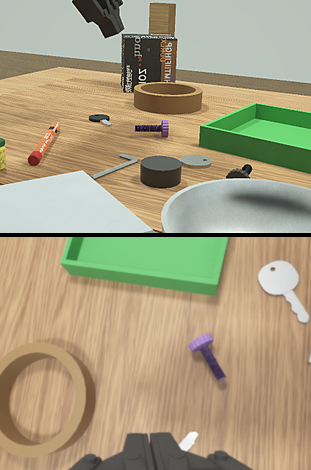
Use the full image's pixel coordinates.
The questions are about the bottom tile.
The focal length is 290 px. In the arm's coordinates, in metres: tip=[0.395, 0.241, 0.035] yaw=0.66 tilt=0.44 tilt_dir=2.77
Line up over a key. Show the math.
Key: pixel (283, 285)
Spot straight below the gripper: (169, 437)
Offset right in the picture: about 0.096 m
Offset up in the picture: about 0.114 m
Picture right, in the arm's axes = (cos(yaw), sin(yaw)) = (cos(0.66), sin(0.66)) = (0.790, 0.613)
Picture up, in the arm's axes = (-sin(yaw), cos(yaw)) = (-0.613, 0.790)
Move = offset right * picture right + offset up * picture up = 0.096 * (0.790, 0.613) + 0.114 * (-0.613, 0.790) = (0.006, 0.149) m
Goal = tip + move = (0.395, 0.241) + (0.006, 0.149) = (0.401, 0.390) m
Length of the move = sqrt(0.006^2 + 0.149^2) = 0.149 m
Lined up already (within 0.02 m)? 0.149 >= 0.02, so no
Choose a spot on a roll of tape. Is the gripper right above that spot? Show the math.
Roll of tape: pixel (2, 393)
Spot straight below the gripper: (169, 437)
Offset right in the picture: about -0.145 m
Offset up in the picture: about 0.040 m
Picture right, in the arm's axes = (cos(yaw), sin(yaw)) = (cos(0.66), sin(0.66)) = (0.790, 0.613)
Picture up, in the arm's axes = (-sin(yaw), cos(yaw)) = (-0.613, 0.790)
Move = offset right * picture right + offset up * picture up = -0.145 * (0.790, 0.613) + 0.040 * (-0.613, 0.790) = (-0.139, -0.057) m
Goal = tip + move = (0.395, 0.241) + (-0.139, -0.057) = (0.256, 0.184) m
Length of the move = sqrt((-0.139)^2 + (-0.057)^2) = 0.150 m
Lined up (within 0.02 m)? 0.150 >= 0.02, so no
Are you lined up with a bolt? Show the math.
Bolt: pixel (208, 355)
Spot straight below the gripper: (169, 437)
Offset right in the picture: about 0.034 m
Offset up in the picture: about 0.061 m
Picture right, in the arm's axes = (cos(yaw), sin(yaw)) = (cos(0.66), sin(0.66)) = (0.790, 0.613)
Picture up, in the arm's axes = (-sin(yaw), cos(yaw)) = (-0.613, 0.790)
Move = offset right * picture right + offset up * picture up = 0.034 * (0.790, 0.613) + 0.061 * (-0.613, 0.790) = (-0.011, 0.069) m
Goal = tip + move = (0.395, 0.241) + (-0.011, 0.069) = (0.384, 0.310) m
Length of the move = sqrt((-0.011)^2 + 0.069^2) = 0.070 m
Lined up (within 0.02 m)? 0.070 >= 0.02, so no
